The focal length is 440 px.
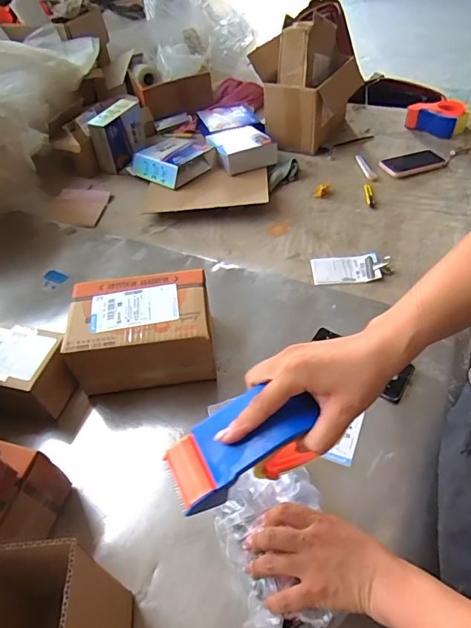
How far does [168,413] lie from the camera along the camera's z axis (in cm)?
68.9

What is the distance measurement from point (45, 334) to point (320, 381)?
1.648ft

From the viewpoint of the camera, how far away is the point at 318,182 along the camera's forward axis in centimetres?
113.3

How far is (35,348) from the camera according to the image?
67.9 centimetres

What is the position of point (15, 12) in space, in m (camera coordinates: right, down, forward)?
(-0.865, -1.186, 1.728)

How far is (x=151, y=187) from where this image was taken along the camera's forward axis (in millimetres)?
1176

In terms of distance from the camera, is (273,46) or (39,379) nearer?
(39,379)

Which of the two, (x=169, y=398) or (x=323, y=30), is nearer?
(x=169, y=398)

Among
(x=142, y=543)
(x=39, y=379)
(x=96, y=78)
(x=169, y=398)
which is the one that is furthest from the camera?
(x=96, y=78)

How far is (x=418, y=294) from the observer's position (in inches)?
14.89

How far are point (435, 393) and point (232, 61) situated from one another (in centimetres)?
129.9

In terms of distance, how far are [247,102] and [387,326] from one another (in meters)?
1.253

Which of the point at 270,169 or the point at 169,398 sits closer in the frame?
the point at 169,398

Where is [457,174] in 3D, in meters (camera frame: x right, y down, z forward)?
(0.566, -0.355, 1.119)

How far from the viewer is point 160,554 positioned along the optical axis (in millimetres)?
542

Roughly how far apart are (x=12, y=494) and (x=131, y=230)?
69.9 cm

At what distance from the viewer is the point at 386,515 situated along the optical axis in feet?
1.842

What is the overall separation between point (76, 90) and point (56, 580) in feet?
4.603

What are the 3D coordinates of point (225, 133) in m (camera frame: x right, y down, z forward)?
(-0.028, -0.504, 1.228)

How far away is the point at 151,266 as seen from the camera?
93.8 centimetres

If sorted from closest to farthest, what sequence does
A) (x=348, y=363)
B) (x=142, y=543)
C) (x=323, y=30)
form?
(x=348, y=363) → (x=142, y=543) → (x=323, y=30)

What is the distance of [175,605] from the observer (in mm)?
511

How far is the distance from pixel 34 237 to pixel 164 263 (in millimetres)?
476
